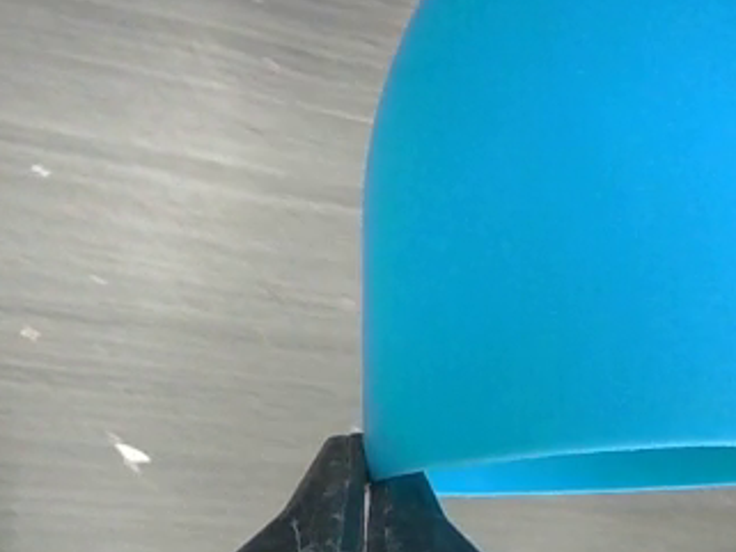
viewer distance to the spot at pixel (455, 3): 13.2 cm
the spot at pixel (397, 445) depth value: 11.4 cm
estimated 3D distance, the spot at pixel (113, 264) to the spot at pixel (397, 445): 24.5 cm
